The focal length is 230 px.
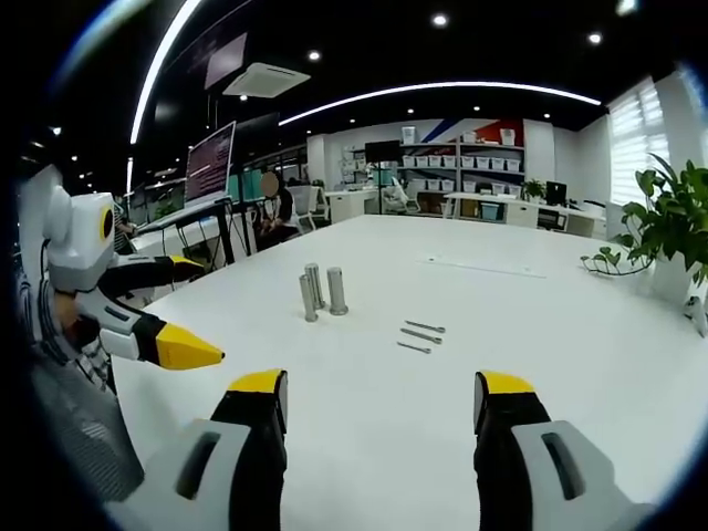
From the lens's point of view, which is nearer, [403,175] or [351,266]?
[351,266]

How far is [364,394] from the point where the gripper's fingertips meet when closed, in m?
0.079

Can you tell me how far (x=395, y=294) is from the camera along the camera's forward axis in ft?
1.193

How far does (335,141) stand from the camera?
558.7 cm

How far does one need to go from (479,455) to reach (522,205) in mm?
2821

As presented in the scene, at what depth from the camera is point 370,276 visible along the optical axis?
0.438 meters

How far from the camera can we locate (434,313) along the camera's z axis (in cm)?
30.7

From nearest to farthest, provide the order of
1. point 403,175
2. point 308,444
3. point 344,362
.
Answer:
1. point 308,444
2. point 344,362
3. point 403,175

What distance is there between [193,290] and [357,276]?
1.199ft

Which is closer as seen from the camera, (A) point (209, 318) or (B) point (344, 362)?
(B) point (344, 362)

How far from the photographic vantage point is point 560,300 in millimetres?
298

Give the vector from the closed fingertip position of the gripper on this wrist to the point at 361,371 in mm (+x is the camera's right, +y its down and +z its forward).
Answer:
(-12, 37, 91)

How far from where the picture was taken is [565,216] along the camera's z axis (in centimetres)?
259.1

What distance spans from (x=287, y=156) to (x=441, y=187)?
405.4 cm

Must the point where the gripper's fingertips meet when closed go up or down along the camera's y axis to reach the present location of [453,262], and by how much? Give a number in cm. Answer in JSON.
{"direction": "up", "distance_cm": 7.9}

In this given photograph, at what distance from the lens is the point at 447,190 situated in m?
4.611

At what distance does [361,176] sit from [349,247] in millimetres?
4565

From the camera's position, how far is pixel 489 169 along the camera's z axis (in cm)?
398.9

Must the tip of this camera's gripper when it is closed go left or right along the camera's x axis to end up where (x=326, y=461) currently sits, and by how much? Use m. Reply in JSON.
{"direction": "left", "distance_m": 0.034}

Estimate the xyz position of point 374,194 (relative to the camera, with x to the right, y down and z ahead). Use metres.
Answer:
(0.095, -1.287, 3.798)

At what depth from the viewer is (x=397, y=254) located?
1.792 feet

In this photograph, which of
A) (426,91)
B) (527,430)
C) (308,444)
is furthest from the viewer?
(426,91)

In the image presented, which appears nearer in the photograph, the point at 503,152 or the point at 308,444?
the point at 308,444

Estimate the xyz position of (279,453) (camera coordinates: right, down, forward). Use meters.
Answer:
(-0.047, 0.095, 0.088)

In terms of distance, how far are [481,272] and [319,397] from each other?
376mm

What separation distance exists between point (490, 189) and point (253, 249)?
4.403 meters

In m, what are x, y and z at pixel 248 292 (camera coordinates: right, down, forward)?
(-0.221, 0.040, 0.389)
